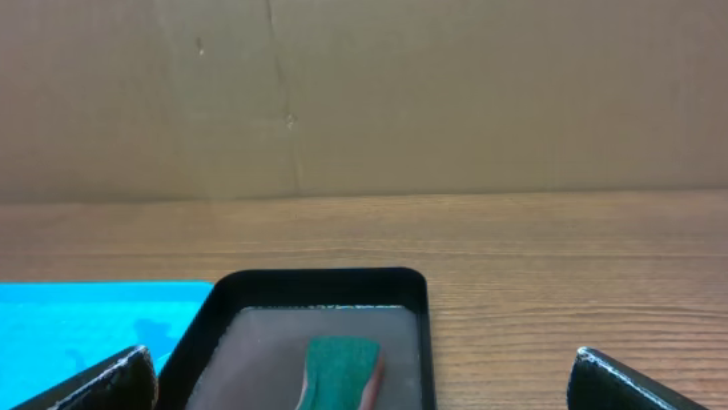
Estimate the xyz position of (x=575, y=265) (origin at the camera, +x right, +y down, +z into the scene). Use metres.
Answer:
(0.216, 0.062, 0.440)

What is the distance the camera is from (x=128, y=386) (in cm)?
8.4

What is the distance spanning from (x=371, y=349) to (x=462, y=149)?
352 mm

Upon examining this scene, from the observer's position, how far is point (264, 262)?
0.49 metres

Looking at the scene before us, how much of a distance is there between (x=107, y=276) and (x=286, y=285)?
237 mm

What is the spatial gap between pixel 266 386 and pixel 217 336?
2.92 inches

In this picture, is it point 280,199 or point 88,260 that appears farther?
point 280,199

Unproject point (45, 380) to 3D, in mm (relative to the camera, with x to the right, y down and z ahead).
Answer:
(-258, 142, 342)

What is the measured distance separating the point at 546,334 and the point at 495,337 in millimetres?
41

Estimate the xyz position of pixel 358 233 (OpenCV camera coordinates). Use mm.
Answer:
(-7, 35, 535)

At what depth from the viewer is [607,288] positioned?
0.40 meters

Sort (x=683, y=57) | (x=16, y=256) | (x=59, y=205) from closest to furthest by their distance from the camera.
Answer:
(x=683, y=57)
(x=16, y=256)
(x=59, y=205)

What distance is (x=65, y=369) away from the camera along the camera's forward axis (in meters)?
0.35

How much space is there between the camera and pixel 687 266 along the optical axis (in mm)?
423

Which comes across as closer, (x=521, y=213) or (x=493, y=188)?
(x=521, y=213)

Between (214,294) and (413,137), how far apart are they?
33.5 cm

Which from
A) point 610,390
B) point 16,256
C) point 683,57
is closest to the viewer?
point 610,390

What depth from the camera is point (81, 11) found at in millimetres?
556

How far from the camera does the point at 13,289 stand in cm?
45.6

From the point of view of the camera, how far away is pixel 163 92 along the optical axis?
0.59m

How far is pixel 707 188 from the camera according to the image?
0.58m

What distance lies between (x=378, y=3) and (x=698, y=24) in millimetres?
361

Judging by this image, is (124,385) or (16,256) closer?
(124,385)
